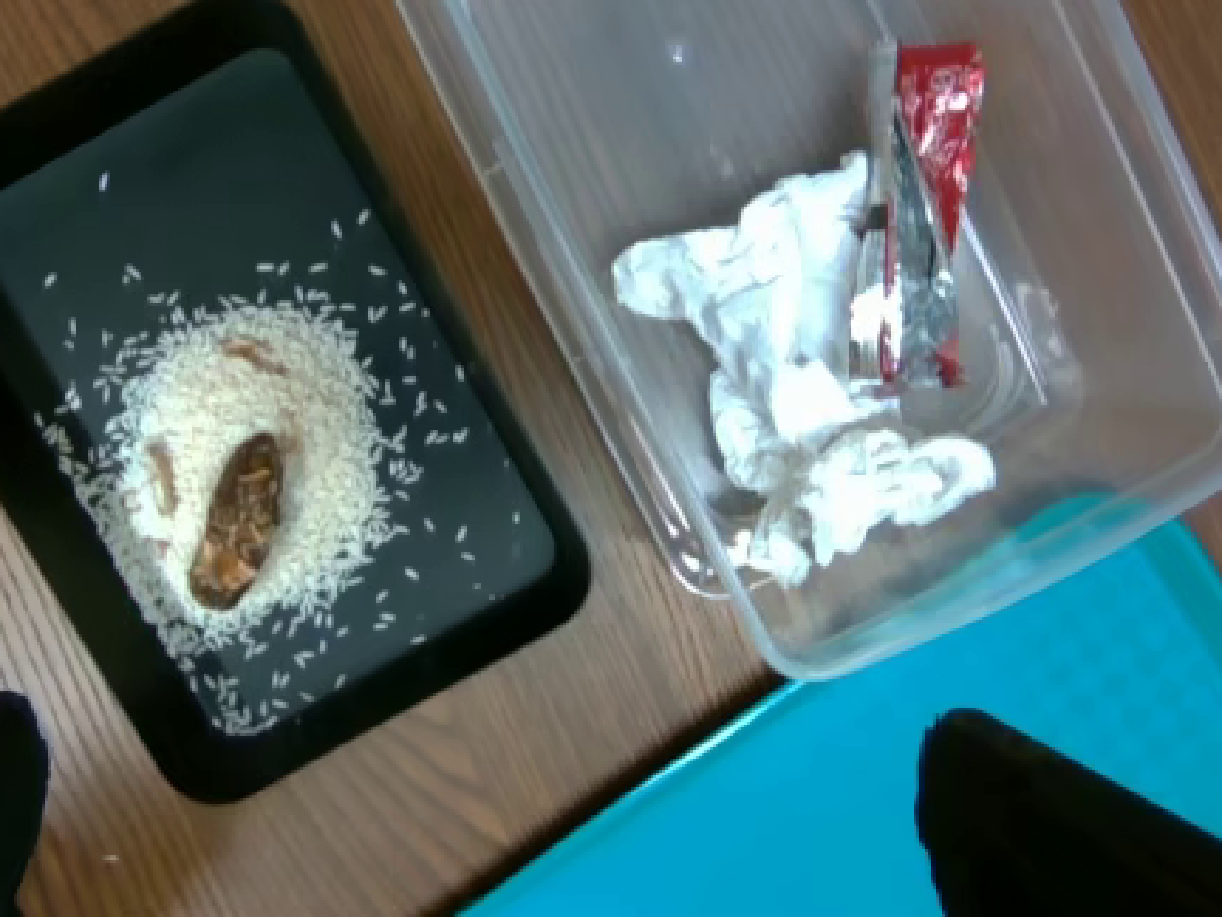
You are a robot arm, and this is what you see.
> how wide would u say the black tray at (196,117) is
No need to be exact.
193 mm
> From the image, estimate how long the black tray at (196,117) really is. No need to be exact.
281 mm
